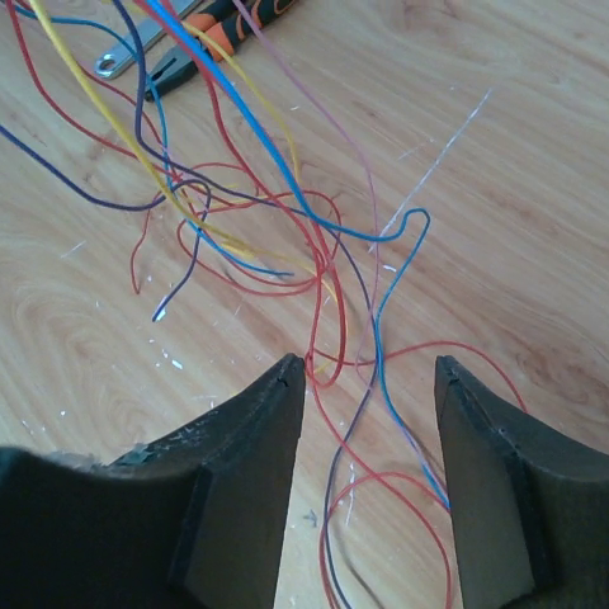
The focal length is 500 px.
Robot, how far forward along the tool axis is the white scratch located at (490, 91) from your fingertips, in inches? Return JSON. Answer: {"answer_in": 11.4}
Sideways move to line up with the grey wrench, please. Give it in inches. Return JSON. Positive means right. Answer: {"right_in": -8.6}
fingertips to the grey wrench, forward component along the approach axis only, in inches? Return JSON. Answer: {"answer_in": 14.3}
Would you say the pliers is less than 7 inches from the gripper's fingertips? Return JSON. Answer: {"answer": false}
